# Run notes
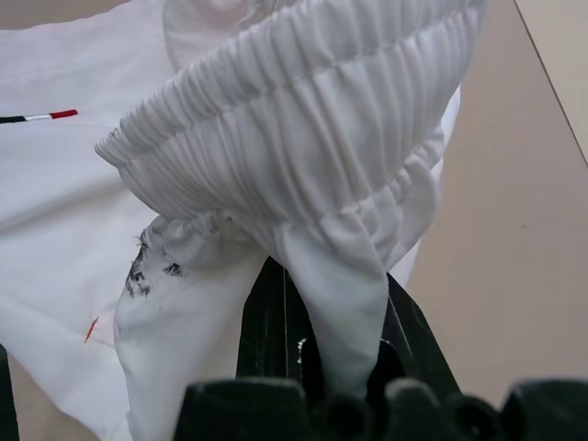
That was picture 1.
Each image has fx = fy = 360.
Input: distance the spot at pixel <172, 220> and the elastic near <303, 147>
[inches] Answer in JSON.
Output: {"answer_in": 1.8}
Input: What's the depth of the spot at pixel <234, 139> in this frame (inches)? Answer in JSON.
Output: {"answer_in": 2.4}
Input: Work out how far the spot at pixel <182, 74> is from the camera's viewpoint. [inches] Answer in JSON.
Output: {"answer_in": 2.4}
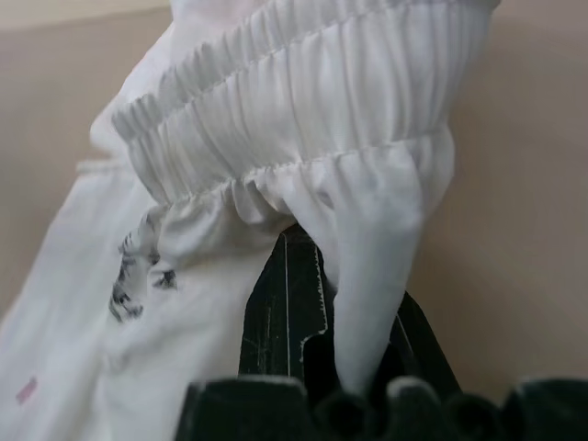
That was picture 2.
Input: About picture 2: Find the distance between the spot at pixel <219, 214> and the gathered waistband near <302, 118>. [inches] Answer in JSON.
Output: {"answer_in": 1.3}
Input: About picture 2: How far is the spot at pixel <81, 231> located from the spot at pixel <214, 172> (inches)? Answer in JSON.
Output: {"answer_in": 7.6}
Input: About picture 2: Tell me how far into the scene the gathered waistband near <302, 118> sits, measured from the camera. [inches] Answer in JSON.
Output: {"answer_in": 2.6}
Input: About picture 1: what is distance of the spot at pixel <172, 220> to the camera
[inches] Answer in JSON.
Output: {"answer_in": 3.5}
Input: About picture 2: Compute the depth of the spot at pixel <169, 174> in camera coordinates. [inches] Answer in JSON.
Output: {"answer_in": 3.7}
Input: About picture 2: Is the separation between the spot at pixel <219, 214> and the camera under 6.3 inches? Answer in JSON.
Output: {"answer": true}
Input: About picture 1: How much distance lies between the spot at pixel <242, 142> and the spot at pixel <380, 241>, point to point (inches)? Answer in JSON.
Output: {"answer_in": 1.1}
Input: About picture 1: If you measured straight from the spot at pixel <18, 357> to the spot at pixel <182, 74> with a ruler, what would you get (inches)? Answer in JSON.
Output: {"answer_in": 6.5}
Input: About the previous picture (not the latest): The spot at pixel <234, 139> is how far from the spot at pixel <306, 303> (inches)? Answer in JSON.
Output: {"answer_in": 1.2}
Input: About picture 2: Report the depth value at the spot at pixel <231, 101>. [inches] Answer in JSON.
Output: {"answer_in": 3.0}
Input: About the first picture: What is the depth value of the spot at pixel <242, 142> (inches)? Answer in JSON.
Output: {"answer_in": 2.4}
